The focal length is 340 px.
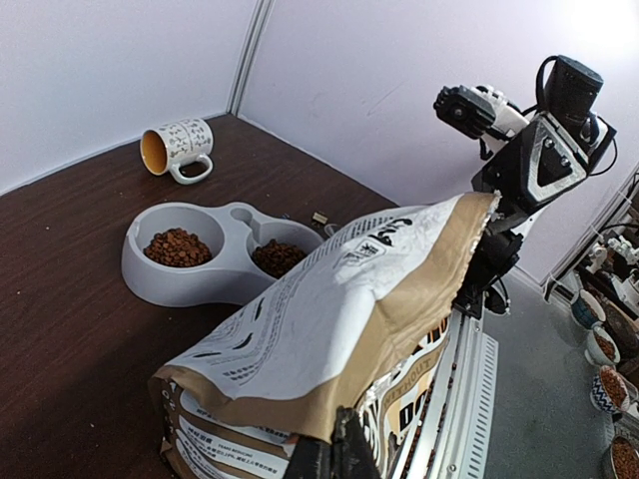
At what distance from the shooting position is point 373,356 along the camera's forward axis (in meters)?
0.116

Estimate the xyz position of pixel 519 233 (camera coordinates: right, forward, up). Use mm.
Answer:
(341, 533, 30)

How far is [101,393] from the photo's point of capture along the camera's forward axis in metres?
0.270

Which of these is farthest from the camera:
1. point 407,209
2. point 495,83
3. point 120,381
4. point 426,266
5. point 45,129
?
point 495,83

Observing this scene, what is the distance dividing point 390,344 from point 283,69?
87.4cm

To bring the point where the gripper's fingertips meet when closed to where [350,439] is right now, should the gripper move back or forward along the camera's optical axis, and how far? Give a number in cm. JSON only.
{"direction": "back", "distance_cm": 2.0}

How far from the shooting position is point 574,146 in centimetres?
23.0

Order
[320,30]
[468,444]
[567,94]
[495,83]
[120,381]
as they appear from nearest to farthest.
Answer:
[567,94], [120,381], [468,444], [495,83], [320,30]

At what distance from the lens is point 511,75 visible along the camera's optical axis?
1.969ft

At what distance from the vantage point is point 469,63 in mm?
627

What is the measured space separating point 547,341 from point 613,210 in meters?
0.356

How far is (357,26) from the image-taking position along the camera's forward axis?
2.246 feet

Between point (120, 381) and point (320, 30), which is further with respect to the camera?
point (320, 30)

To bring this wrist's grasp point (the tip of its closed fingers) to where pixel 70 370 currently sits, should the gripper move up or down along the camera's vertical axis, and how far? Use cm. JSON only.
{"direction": "down", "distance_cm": 7.6}

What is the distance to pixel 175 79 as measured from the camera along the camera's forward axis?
0.650 metres

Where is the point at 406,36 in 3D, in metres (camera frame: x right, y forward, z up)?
(0.181, 0.655, 0.493)

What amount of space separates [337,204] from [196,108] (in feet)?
1.513

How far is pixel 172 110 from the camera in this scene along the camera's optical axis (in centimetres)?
70.2

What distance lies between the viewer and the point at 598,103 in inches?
20.98

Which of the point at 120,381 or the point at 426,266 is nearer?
the point at 426,266

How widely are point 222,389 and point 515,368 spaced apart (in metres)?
0.565

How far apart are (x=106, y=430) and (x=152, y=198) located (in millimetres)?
383

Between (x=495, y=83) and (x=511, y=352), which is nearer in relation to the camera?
(x=511, y=352)

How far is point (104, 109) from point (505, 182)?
0.688 m

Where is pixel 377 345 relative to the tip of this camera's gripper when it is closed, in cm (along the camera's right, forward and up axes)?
(1.7, 2.6, 1.8)

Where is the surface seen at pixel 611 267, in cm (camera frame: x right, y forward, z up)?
(112.2, 100.6, -7.1)

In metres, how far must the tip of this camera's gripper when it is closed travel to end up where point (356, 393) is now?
0.013
